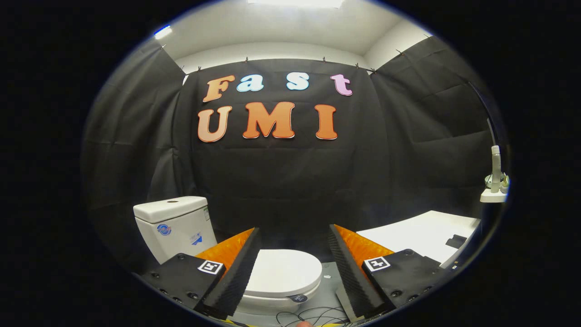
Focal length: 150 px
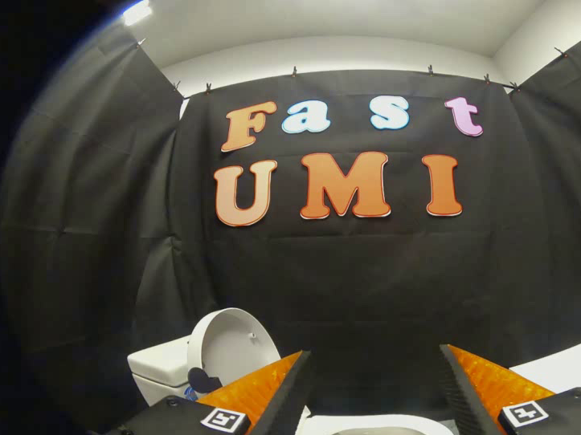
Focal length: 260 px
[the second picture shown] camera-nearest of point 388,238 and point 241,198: point 388,238
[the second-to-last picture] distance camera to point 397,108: 102.2 cm
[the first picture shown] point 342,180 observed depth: 110.7 cm
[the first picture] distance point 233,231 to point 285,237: 44.3 cm
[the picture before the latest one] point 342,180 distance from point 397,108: 93.6 cm
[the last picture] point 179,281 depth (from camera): 125.6 cm
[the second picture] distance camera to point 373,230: 106.6 cm
